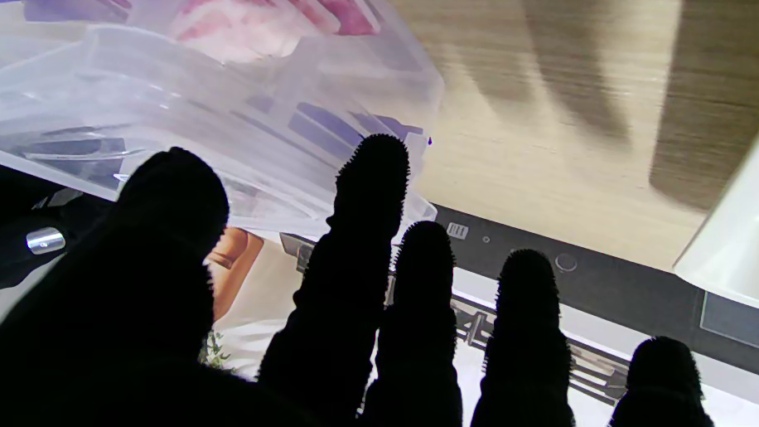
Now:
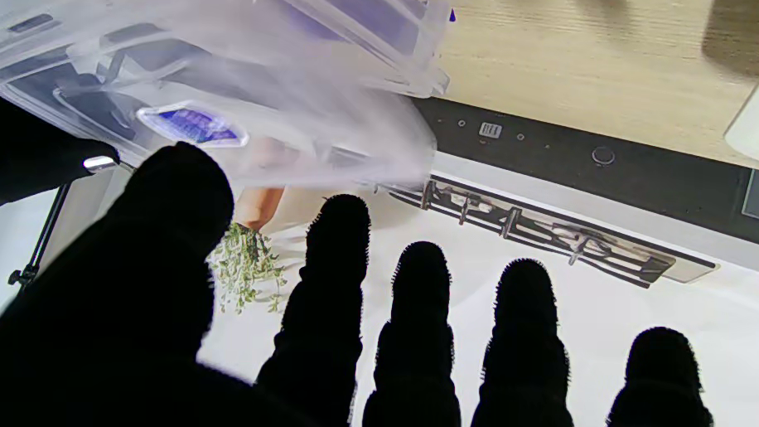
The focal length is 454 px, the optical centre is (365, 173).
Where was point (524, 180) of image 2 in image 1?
[491, 283]
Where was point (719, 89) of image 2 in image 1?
[670, 215]
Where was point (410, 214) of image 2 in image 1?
hidden
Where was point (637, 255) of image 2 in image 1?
[601, 369]
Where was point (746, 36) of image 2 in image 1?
[687, 176]
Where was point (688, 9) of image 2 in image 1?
[634, 150]
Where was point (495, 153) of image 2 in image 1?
[463, 254]
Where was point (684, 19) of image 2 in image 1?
[632, 157]
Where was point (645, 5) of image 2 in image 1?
[596, 143]
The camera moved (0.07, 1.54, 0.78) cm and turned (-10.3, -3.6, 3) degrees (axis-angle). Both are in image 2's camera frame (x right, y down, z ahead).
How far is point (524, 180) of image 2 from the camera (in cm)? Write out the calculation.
Match in image 1: (491, 283)
Lens distortion: small
Corrected for the turn = (491, 283) rotated by (10.3, 3.6, -3) degrees = (522, 193)
Shift in y = 193 − 180 = 13 px
Pixels from centre = 193 − 173 = 20 px
Depth = (focal length × move down − pixels from centre × move ahead) ÷ shift = (454 × 1.54 − 20 × 0.78) ÷ 13 = (699.16 − 15.6) ÷ 13 = 683.56 ÷ 13 = 52.6 cm
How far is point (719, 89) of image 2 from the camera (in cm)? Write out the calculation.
Match in image 1: (670, 215)
Lens distortion: small
Corrected for the turn = (670, 215) rotated by (10.3, 3.6, -3) degrees = (714, 116)
Shift in y = 116 − 89 = 27 px
Pixels from centre = 116 − 173 = -57 px
Depth = (focal length × move down − pixels from centre × move ahead) ÷ shift = (454 × 1.54 − (-57) × 0.78) ÷ 27 = (699.16 − (-44.46)) ÷ 27 = 743.62 ÷ 27 = 27.5 cm
